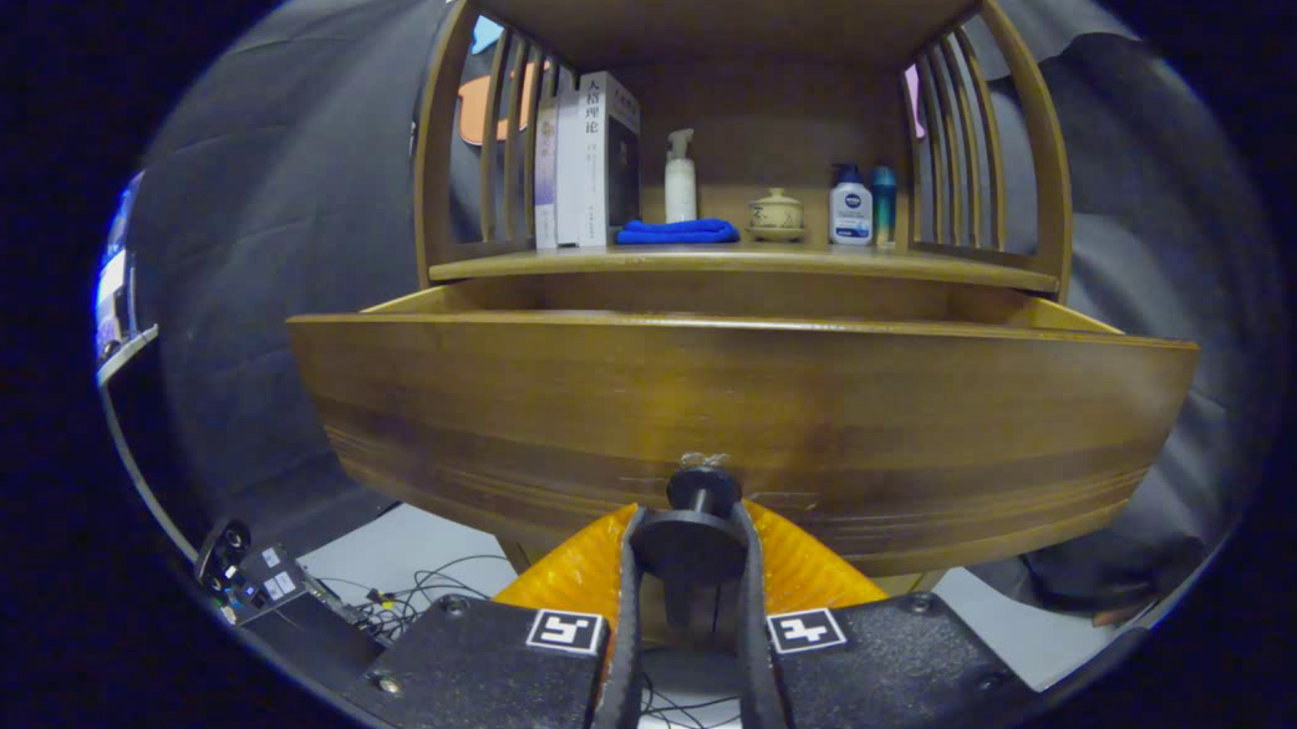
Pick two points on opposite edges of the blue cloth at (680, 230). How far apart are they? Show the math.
Real size ~ 13.9 cm
Edges: (617, 232), (736, 230)
Apparent size = sqrt((736 - 617)**2 + (232 - 230)**2) = 119 px
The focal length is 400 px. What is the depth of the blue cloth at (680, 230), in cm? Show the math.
Depth = focal length * real size / apparent size = 400 * 13.9 / 119 = 46.7 cm
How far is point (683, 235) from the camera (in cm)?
44.3
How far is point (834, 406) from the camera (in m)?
0.131
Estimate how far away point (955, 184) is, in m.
0.364
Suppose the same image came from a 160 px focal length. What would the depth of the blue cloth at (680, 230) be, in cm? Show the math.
Depth = focal length * real size / apparent size = 160 * 13.9 / 119 = 18.7 cm
